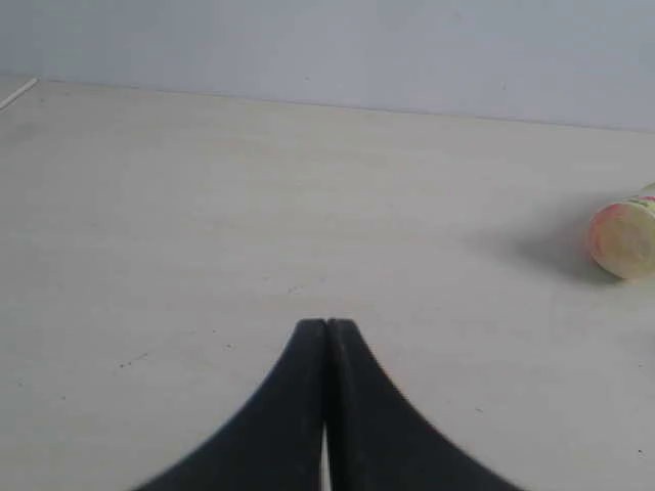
Prompt: Quick one: depth of point (x=426, y=70)? Measure in meters.
Response: Around 0.652 m

Prompt: Could you check if point (x=599, y=268) is closer to the camera than 0.3 m? Write 1 for yes and 0 for no.
Response: 0

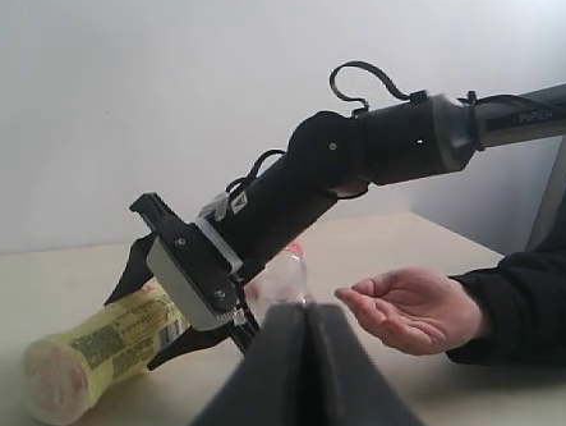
Prompt: Quick one: depth of point (x=165, y=360)? Measure in meters.
Response: Around 0.502 m

Prompt: Could you check if point (x=309, y=92) is closer to the camera than 0.43 m? Write 1 for yes and 0 for no.
Response: 0

